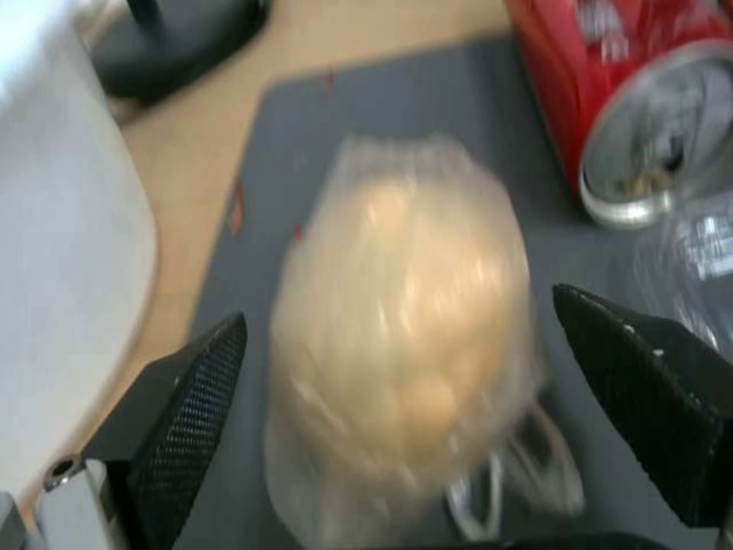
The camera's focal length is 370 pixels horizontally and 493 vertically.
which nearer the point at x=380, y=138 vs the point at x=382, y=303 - The point at x=382, y=303
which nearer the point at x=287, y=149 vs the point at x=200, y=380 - The point at x=200, y=380
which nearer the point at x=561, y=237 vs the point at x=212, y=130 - The point at x=561, y=237
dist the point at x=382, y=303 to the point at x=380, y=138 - 14.4 centimeters
